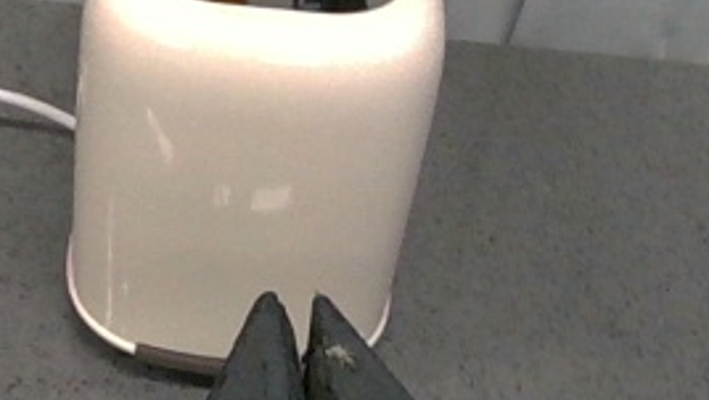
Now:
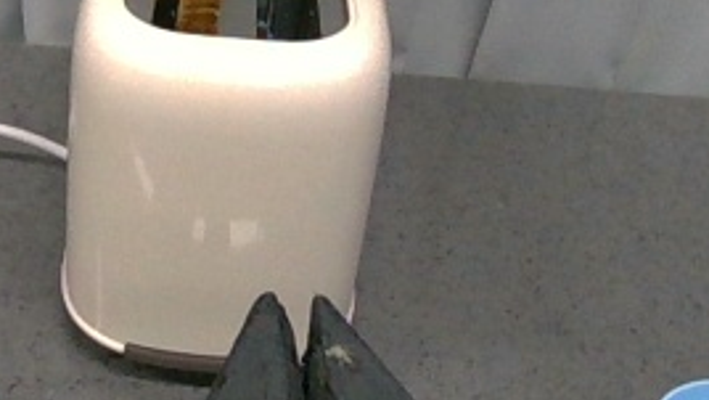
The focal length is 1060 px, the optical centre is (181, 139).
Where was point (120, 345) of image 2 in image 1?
[130, 345]
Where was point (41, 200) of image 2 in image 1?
[45, 173]
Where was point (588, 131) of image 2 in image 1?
[640, 105]
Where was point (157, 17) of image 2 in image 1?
out of view
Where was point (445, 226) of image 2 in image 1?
[487, 210]
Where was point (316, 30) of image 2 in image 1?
out of view
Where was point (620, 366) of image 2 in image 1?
[680, 374]
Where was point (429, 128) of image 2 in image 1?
[468, 100]
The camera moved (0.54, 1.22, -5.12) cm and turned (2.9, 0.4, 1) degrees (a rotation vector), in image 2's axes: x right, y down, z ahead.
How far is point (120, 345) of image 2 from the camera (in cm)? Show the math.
Same point in image 1: (130, 345)
Lens distortion: small
With the camera's turn undone = (130, 345) rotated by (-2.9, -0.4, -1) degrees = (126, 402)
Shift in y = 402 - 345 = 57 px
Pixels from centre = 402 - 139 = 263 px
Depth = (focal length * move down - pixels from centre * move ahead) / shift = (1060 * 1.22 - 263 * (-5.12)) / 57 = (1293.2 - (-1346.56)) / 57 = 2639.76 / 57 = 46.3 cm
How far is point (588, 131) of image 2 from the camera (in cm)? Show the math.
Same point in image 1: (640, 105)
Lens distortion: small
With the camera's turn undone = (640, 105) rotated by (-2.9, -0.4, -1) degrees = (631, 151)
Shift in x = 631 - 588 = 43 px
Pixels from centre = 631 - 181 = 450 px
Depth = (focal length * move right - pixels from centre * move ahead) / shift = (1060 * 0.54 - 450 * (-5.12)) / 43 = (572.4 - (-2304)) / 43 = 2876.4 / 43 = 66.9 cm
